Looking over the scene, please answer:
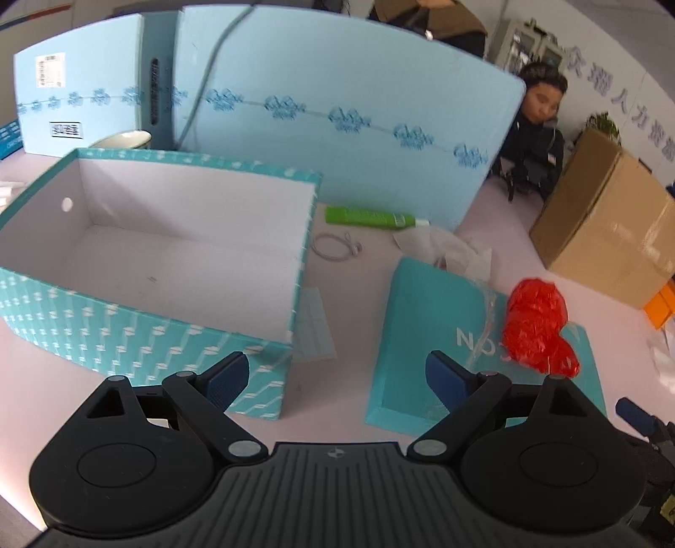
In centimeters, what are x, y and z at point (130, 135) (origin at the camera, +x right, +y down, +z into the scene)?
(-31.8, -23.0, 37.4)

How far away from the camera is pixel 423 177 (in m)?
0.41

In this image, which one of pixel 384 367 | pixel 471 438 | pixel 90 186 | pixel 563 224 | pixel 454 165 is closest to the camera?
pixel 471 438

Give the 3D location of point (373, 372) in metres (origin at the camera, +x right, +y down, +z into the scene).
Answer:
(0.034, 0.083, 0.284)

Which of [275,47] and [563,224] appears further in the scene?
[563,224]

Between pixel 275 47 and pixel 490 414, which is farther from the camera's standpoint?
pixel 275 47

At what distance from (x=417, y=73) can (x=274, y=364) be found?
0.36 m

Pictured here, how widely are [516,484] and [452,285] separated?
0.32 metres

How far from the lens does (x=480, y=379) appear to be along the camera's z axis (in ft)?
0.32

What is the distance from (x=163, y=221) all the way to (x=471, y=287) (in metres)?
0.37

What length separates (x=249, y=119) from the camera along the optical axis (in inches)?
14.60

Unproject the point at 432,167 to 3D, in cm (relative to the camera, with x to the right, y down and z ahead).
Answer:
(13.1, -15.8, 39.8)

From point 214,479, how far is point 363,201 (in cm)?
43.4

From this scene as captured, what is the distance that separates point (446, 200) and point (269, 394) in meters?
0.37

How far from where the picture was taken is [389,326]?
0.29m

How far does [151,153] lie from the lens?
26.7cm

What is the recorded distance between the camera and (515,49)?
2.27 m

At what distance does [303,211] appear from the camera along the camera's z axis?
1.060ft

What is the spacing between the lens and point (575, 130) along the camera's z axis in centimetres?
263.0

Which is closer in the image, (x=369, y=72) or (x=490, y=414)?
(x=490, y=414)

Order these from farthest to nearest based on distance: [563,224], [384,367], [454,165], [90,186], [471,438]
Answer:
[563,224] → [454,165] → [90,186] → [384,367] → [471,438]

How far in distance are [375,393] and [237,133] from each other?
1.208 ft

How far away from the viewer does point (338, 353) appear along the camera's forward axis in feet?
0.95
